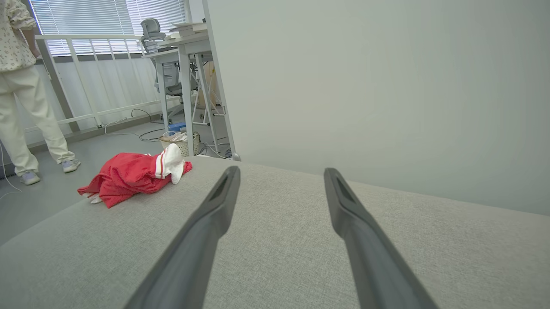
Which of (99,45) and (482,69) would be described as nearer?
(482,69)

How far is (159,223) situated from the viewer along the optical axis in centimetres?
35.9

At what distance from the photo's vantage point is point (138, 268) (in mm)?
281

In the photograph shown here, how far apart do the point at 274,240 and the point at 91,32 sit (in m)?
3.26

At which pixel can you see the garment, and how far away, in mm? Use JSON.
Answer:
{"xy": [132, 176], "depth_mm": 407}

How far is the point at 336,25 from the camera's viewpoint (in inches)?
20.29

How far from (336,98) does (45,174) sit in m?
2.20

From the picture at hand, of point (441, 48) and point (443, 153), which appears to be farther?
point (443, 153)

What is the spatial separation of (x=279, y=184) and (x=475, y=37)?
47.3 cm

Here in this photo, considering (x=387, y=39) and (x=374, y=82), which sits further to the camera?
(x=374, y=82)

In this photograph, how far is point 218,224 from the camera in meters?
0.08

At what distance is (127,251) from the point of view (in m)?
0.31

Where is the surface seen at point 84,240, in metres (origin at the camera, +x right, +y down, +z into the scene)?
(-0.322, 0.148, 0.344)

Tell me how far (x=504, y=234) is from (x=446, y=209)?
0.246ft

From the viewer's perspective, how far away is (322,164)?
0.71m

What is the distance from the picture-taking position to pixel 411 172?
554 millimetres

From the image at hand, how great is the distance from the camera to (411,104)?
492 millimetres

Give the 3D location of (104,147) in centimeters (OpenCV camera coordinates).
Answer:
(-170.5, -6.6, 207.2)
